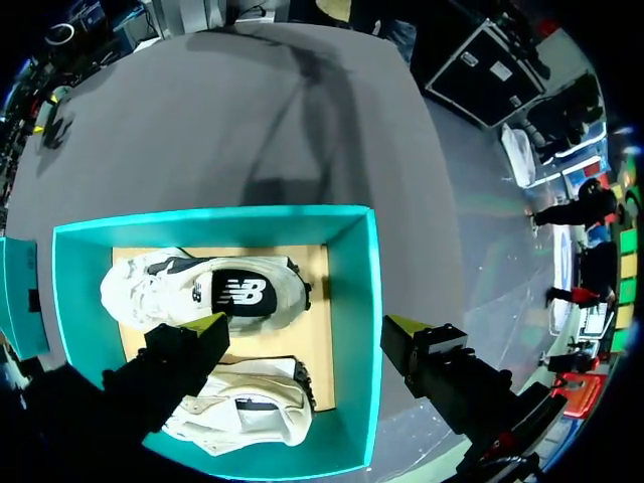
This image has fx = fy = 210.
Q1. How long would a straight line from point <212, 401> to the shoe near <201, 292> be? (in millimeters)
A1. approximately 123 millimetres

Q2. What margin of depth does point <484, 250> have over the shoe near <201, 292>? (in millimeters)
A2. approximately 1189 millimetres

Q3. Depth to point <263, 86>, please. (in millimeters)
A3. approximately 319 millimetres

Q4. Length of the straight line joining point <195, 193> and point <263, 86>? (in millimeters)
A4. approximately 241 millimetres

